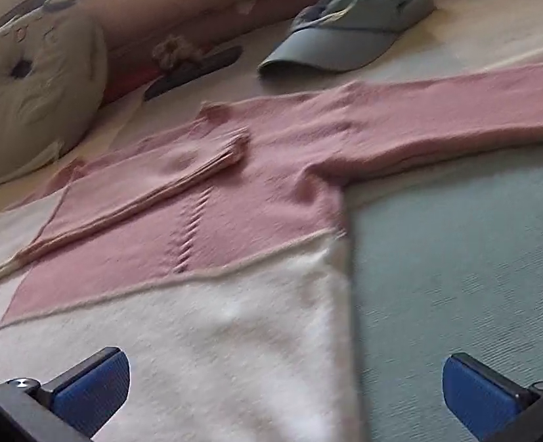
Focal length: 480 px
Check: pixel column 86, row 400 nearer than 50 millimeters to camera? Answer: nope
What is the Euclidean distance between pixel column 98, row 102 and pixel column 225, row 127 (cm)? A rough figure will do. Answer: 34 centimeters
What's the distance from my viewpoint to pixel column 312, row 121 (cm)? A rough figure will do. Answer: 40 centimeters
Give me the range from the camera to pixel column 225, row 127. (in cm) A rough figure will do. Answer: 49 centimeters
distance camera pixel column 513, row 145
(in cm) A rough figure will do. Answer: 28 centimeters
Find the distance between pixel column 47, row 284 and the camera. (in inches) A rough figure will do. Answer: 14 inches
